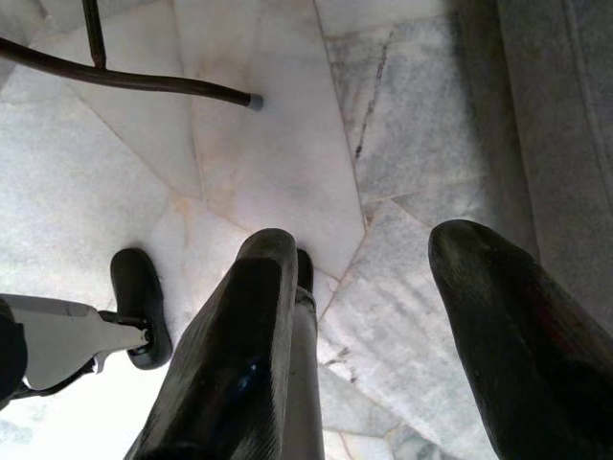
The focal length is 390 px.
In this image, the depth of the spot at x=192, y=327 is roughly 66 mm.
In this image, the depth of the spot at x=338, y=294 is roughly 660 mm.
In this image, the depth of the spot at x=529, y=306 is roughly 65 mm.
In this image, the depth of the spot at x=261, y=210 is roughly 654 mm.
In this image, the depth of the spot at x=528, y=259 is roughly 76 mm.
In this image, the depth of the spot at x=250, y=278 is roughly 73 mm.
